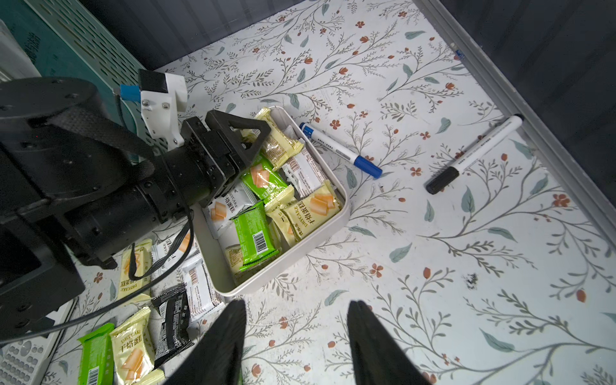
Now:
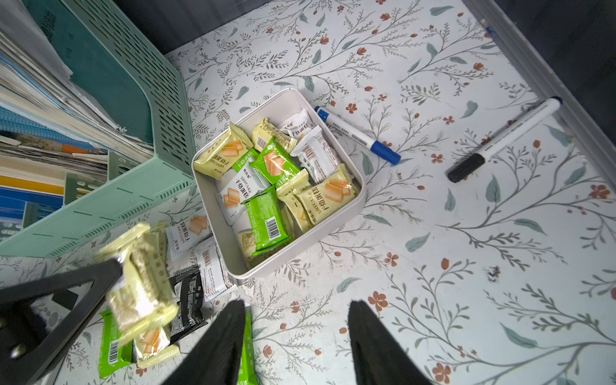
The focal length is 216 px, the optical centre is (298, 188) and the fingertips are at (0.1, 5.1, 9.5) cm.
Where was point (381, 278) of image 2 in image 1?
[367, 289]
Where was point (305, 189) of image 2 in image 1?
[291, 203]
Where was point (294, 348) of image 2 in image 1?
[283, 365]
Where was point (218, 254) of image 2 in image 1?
[204, 271]
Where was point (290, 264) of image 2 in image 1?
[278, 279]
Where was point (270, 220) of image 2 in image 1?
[257, 234]
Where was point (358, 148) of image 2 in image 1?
[342, 162]
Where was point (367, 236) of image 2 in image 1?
[353, 248]
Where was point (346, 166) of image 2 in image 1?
[329, 179]
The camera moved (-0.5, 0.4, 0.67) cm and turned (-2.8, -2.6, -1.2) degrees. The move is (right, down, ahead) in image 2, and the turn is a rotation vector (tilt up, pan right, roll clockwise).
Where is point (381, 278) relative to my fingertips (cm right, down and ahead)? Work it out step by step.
In image 1: (367, 289)
Lens distortion: small
Without the rotation = (367, 289) rotated by (2.8, 2.6, 1.2) degrees = (374, 279)
Shift in x = 374 - 381 = -7 px, too small to triangulate
Depth ≈ 25.1 cm
Right of the camera ≈ 9.6 cm
Down from the camera ≈ 9.8 cm
Offset = (right, down, depth) - fingertips = (9.6, 9.8, 25.1) - (0.1, 5.1, 9.5) = (9.5, 4.7, 15.6) cm
Would the fingertips close on that exact spot? no
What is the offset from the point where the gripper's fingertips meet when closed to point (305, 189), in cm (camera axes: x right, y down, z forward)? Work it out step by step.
In image 1: (291, 203)
Lens distortion: small
Without the rotation = (291, 203) rotated by (2.8, 2.6, 1.2) degrees = (301, 192)
Shift in x = 301 - 305 = -4 px, too small to triangulate
Depth ≈ 28.5 cm
Right of the camera = (x - centre x) * depth / focal length = (305 - 298) * 28.5 / 216 = 0.9 cm
Down from the camera = (y - centre y) * depth / focal length = (189 - 188) * 28.5 / 216 = 0.1 cm
Offset = (right, down, depth) - fingertips = (0.9, 0.1, 28.5) - (0.1, 5.1, 9.5) = (0.8, -5.0, 19.0) cm
Would the fingertips close on that exact spot? no
